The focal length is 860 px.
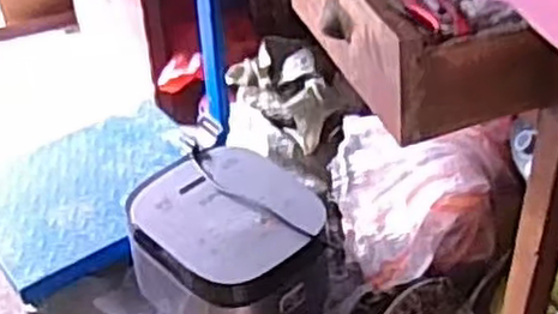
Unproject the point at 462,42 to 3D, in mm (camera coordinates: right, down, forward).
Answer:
(164, -103, 775)

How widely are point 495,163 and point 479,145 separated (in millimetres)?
36

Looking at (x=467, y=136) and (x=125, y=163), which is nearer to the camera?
(x=467, y=136)

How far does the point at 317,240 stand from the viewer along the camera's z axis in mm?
1288

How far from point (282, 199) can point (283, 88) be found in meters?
0.270

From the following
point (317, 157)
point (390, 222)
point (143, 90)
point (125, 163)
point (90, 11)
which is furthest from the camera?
point (90, 11)

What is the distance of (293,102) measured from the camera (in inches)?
57.23

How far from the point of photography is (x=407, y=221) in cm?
126.7

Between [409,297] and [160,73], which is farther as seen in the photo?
[160,73]

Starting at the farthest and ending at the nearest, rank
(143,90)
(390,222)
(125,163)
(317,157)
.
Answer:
(143,90) → (125,163) → (317,157) → (390,222)

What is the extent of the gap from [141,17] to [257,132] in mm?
370

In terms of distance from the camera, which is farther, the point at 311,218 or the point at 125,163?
the point at 125,163

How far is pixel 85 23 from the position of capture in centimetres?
209.9

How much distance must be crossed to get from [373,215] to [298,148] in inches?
7.85

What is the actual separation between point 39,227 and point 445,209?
729 mm

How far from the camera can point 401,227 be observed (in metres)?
1.270

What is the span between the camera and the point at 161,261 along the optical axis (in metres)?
1.320

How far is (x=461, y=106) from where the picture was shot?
2.701 ft

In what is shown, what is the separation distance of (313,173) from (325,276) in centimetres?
18.1

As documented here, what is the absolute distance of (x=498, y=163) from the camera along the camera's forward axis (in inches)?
51.68

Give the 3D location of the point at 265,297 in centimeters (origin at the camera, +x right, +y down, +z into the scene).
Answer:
(-2.0, 21.2, 128.5)

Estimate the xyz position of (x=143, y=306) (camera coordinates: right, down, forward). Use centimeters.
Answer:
(-23.4, 25.8, 147.2)

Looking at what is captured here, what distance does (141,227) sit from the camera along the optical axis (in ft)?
4.341
